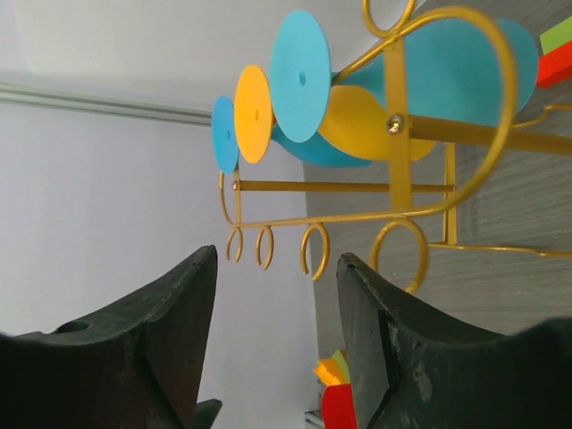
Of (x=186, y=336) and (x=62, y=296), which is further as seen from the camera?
(x=62, y=296)

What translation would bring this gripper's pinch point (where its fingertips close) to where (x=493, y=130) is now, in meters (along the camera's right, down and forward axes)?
(0.105, -0.058, 0.038)

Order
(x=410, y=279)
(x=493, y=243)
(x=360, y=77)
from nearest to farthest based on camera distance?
1. (x=360, y=77)
2. (x=493, y=243)
3. (x=410, y=279)

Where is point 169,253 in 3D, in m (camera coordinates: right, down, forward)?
(-0.263, 0.088, 0.868)

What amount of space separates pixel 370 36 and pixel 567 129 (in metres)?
0.415

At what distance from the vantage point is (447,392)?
55mm

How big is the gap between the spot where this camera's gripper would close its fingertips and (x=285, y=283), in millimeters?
838

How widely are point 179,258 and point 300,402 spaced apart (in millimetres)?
451

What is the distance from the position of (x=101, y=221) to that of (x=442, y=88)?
76.3 centimetres

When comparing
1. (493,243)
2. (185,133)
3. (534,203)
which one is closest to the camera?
(534,203)

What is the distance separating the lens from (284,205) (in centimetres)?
102.1

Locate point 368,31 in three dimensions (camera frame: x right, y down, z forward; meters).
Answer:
(0.151, -0.335, 0.706)

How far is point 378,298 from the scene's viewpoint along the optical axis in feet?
0.309

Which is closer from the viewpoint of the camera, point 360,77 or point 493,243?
point 360,77

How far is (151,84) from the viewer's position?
0.820m

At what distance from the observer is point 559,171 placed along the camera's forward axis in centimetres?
41.9

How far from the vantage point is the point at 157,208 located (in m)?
0.877

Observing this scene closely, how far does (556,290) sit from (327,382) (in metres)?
0.458

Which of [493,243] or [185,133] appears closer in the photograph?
[493,243]

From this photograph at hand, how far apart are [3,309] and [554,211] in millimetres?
894

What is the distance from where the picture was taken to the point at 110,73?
0.773m

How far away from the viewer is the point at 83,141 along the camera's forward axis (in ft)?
2.753

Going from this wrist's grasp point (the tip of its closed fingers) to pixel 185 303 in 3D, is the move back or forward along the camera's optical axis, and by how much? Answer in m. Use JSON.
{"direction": "back", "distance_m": 0.050}

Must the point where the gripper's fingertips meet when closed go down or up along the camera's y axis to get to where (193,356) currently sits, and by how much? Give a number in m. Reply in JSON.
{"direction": "down", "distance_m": 0.023}

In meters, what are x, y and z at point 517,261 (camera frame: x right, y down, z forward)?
(0.275, 0.056, 0.459)

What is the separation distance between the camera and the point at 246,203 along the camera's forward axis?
3.198 ft

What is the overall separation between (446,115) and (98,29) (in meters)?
0.637
